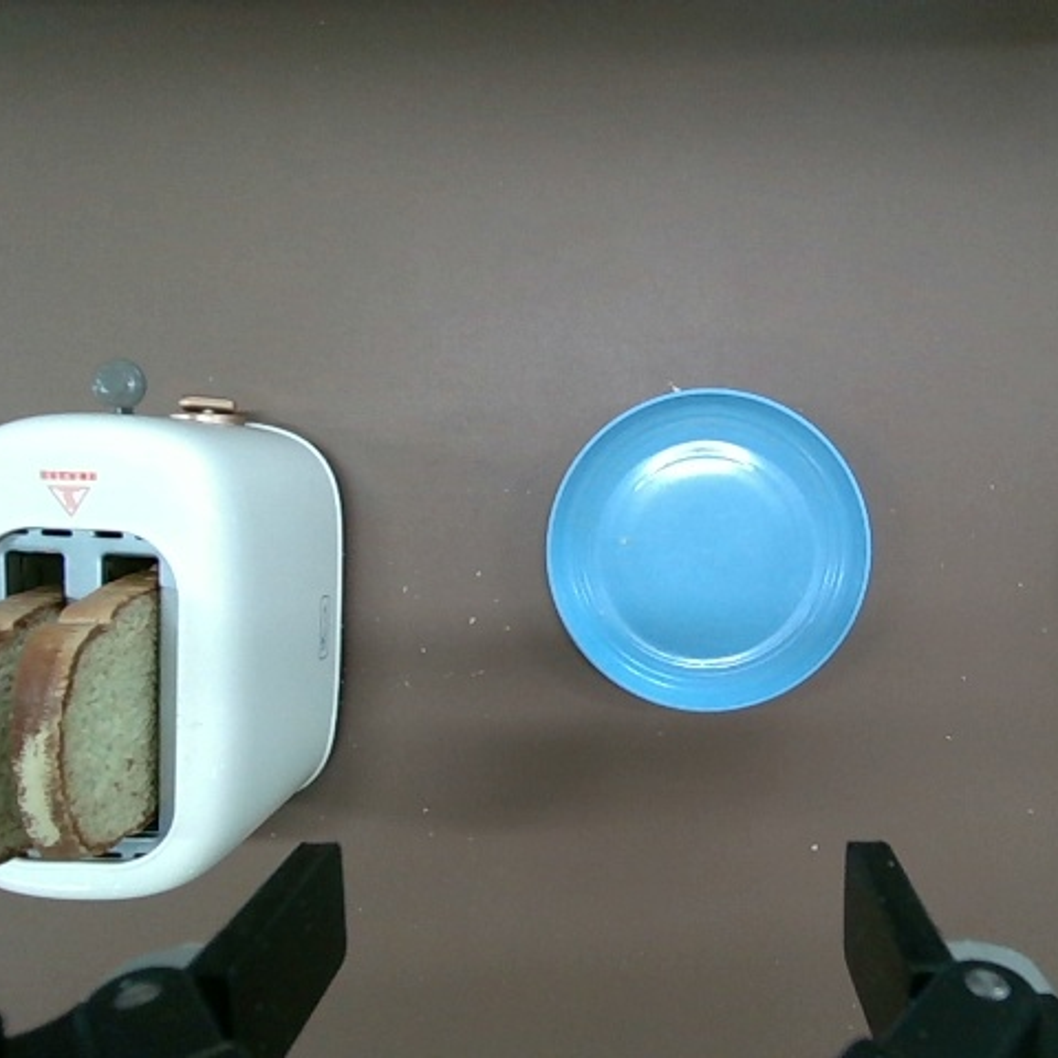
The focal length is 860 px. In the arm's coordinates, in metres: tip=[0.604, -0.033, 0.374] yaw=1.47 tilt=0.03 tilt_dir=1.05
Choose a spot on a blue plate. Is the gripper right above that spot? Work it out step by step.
Blue plate: pixel (710, 549)
Where the gripper would land: (619, 577)
Offset right in the image ≈ 0.058 m
Offset up in the image ≈ 0.015 m
Image right, in the arm's axes = (cos(yaw), sin(yaw)) = (cos(1.47), sin(1.47)) = (0.101, 0.995)
Image up, in the arm's axes = (-sin(yaw), cos(yaw)) = (-0.995, 0.101)
Move = offset right × image right + offset up × image up = 0.058 × (0.101, 0.995) + 0.015 × (-0.995, 0.101) = (-0.009, 0.059) m
Goal = tip + move = (0.604, -0.033) + (-0.009, 0.059) = (0.595, 0.026) m
Length of the move = √((-0.009)² + 0.059²) = 0.060 m
Lined up (within 0.02 m)? 0.060 ≥ 0.02, so no
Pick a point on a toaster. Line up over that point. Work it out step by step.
Toaster: pixel (73, 501)
Where the gripper would land: (619, 577)
Offset right in the image ≈ -0.236 m
Offset up in the image ≈ 0.062 m
Image right, in the arm's axes = (cos(yaw), sin(yaw)) = (cos(1.47), sin(1.47)) = (0.101, 0.995)
Image up, in the arm's axes = (-sin(yaw), cos(yaw)) = (-0.995, 0.101)
Move = offset right × image right + offset up × image up = -0.236 × (0.101, 0.995) + 0.062 × (-0.995, 0.101) = (-0.086, -0.229) m
Goal = tip + move = (0.604, -0.033) + (-0.086, -0.229) = (0.518, -0.262) m
Length of the move = √((-0.086)² + (-0.229)²) = 0.245 m
Lined up to begin with (within 0.02 m)? 0.245 ≥ 0.02, so no
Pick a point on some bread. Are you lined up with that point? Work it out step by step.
Bread: pixel (87, 673)
Where the gripper would land: (619, 577)
Offset right in the image ≈ -0.208 m
Offset up in the image ≈ -0.004 m
Image right, in the arm's axes = (cos(yaw), sin(yaw)) = (cos(1.47), sin(1.47)) = (0.101, 0.995)
Image up, in the arm's axes = (-sin(yaw), cos(yaw)) = (-0.995, 0.101)
Move = offset right × image right + offset up × image up = -0.208 × (0.101, 0.995) + (-0.004) × (-0.995, 0.101) = (-0.017, -0.207) m
Goal = tip + move = (0.604, -0.033) + (-0.017, -0.207) = (0.587, -0.240) m
Length of the move = √((-0.017)² + (-0.207)²) = 0.208 m
Lined up (within 0.02 m)? 0.208 ≥ 0.02, so no
